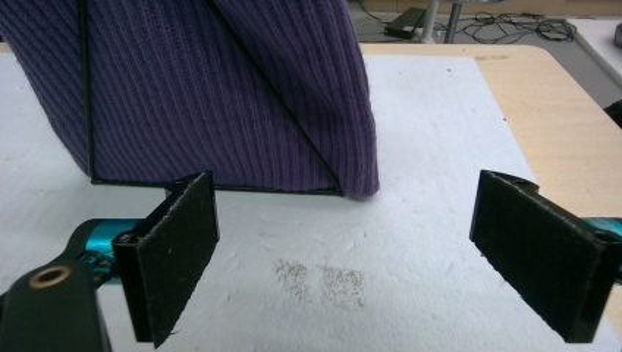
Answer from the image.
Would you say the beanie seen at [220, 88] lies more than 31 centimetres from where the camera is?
No
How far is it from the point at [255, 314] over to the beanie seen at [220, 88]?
12.4 centimetres
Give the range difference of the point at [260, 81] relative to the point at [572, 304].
10.7 centimetres behind.
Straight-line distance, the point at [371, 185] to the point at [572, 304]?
That's roughly 14.5 centimetres.
